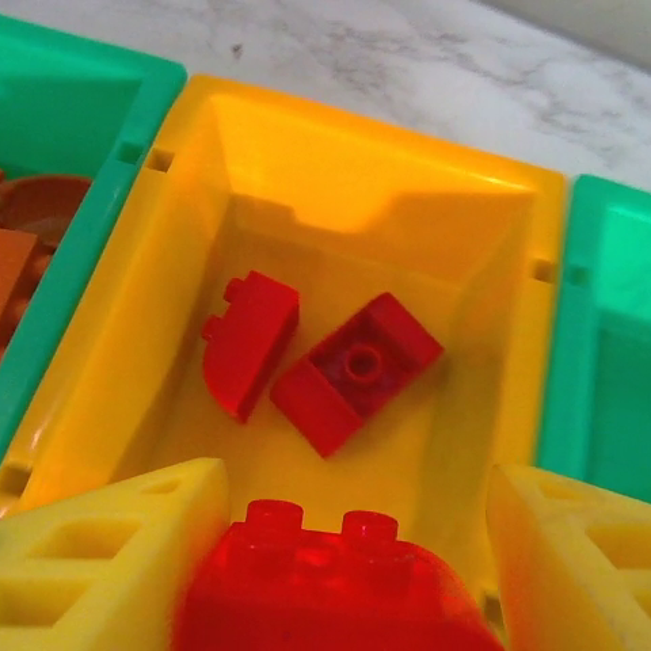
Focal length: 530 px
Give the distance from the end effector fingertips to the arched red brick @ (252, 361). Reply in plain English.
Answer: It measures 9.2 cm.
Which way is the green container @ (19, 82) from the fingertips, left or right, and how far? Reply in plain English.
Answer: 11.1 cm to the left or so.
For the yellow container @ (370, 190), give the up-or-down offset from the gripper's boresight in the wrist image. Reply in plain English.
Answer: 2.4 cm up relative to the gripper axis.
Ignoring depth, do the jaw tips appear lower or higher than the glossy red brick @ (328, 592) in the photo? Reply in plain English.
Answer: The jaw tips are higher in the photo.
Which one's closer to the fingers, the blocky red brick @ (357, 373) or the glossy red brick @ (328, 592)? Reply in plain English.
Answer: Closest is the glossy red brick.
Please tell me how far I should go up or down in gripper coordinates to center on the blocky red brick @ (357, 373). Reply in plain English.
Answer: The up/down move of the end effector in its own frame that lines it up with the blocky red brick @ (357, 373) is 3.8 cm down.
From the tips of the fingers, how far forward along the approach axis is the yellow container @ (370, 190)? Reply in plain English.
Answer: That'd be 10.8 cm.
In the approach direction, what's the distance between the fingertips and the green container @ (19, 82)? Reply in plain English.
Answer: 11.5 cm in the pointing direction.
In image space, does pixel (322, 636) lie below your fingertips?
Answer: Yes.
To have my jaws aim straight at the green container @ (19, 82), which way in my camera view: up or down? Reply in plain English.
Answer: It has to go up to point at the green container @ (19, 82).
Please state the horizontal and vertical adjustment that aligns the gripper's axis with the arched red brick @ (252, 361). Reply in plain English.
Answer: Aligning the claw with the arched red brick @ (252, 361) in the end effector's frame takes 3.7 cm to the left and 2.6 cm down.
